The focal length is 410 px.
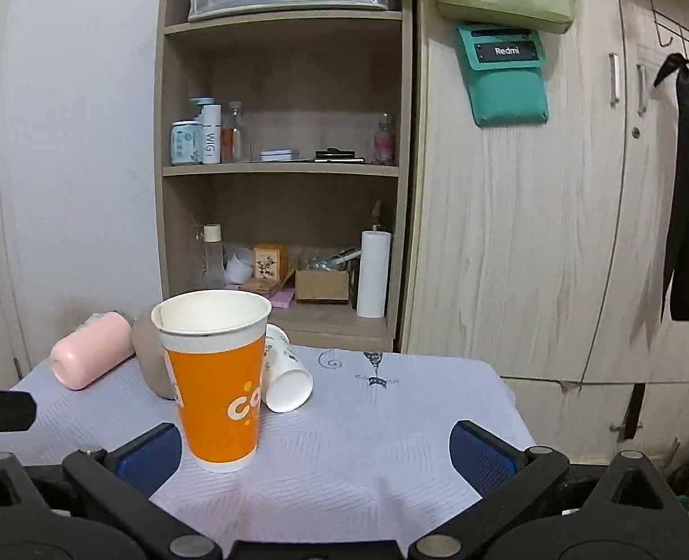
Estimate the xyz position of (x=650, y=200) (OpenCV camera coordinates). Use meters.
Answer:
(0.588, -0.173, 0.630)

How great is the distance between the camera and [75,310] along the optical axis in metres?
1.257

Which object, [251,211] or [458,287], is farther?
[251,211]

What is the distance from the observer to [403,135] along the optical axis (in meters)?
0.712

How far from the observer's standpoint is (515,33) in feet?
1.777

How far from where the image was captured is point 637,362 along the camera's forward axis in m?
0.723

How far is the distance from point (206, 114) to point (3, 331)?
1.167 metres

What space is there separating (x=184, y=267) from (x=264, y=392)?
608mm

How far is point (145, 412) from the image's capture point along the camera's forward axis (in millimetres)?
366

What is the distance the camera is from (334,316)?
868 millimetres

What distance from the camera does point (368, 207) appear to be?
102.3cm

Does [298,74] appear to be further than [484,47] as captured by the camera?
Yes

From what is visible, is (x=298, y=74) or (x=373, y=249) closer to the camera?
(x=373, y=249)

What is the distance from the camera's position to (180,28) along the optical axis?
0.674 meters

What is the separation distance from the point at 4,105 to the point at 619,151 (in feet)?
5.909

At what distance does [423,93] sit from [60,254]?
1259 mm

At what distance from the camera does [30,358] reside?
4.261 ft

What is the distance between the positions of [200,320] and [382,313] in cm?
58.9

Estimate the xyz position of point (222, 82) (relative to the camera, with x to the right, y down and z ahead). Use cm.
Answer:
(-30.0, -51.9, 95.4)

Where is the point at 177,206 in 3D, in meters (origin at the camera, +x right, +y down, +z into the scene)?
(-0.357, -0.168, 0.841)

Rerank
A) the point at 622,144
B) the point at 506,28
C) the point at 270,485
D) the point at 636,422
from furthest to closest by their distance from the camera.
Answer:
the point at 636,422 > the point at 622,144 > the point at 506,28 > the point at 270,485

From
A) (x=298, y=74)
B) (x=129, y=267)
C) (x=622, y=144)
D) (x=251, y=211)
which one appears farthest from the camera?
(x=129, y=267)

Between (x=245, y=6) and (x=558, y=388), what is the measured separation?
963mm
